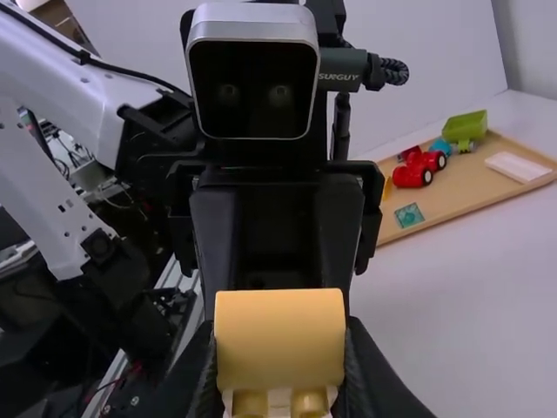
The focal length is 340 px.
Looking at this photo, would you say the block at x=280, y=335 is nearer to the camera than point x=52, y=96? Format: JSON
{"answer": true}
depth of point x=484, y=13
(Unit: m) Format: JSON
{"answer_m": 0.665}
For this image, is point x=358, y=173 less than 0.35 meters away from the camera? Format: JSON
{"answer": true}
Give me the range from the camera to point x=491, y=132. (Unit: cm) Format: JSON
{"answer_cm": 59.3}
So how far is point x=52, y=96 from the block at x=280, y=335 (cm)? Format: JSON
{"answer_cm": 26.1}
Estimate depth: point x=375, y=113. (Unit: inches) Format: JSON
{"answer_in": 29.9}
